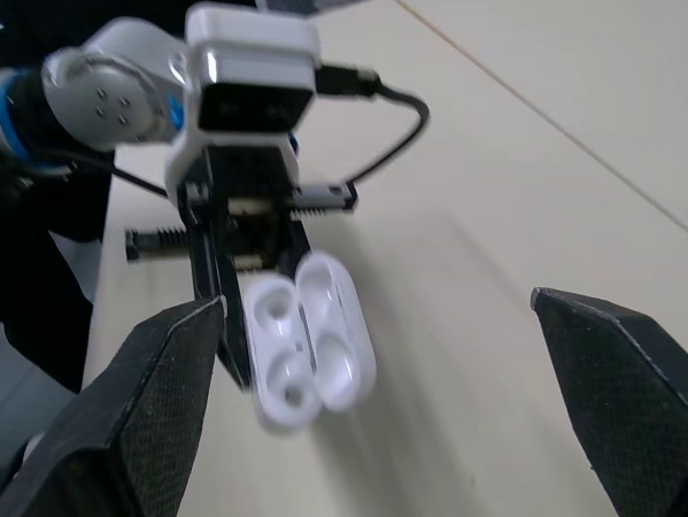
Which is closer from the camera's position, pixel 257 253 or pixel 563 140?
pixel 257 253

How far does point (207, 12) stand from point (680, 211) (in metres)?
0.296

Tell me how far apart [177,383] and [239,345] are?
6.4 cm

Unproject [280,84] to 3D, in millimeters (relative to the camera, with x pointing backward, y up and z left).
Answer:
(-149, 58, 21)

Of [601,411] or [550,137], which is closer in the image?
[601,411]

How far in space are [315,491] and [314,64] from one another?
0.191 m

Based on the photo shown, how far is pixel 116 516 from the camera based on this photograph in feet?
0.192

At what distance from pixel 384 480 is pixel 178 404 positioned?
0.560 feet

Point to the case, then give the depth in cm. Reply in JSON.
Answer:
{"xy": [310, 342], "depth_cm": 13.4}

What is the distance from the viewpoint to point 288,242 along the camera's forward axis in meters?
0.198

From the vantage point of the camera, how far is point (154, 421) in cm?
6.5

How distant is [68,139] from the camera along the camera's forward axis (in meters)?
0.257

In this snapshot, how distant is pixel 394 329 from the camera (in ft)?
0.871

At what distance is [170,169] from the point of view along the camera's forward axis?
19.5 centimetres

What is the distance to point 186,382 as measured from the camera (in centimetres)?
7.9

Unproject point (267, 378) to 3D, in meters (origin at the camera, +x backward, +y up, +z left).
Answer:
(-0.127, -0.034, 0.022)

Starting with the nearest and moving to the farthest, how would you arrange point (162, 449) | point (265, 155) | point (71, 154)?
point (162, 449) < point (265, 155) < point (71, 154)

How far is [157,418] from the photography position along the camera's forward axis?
0.218ft
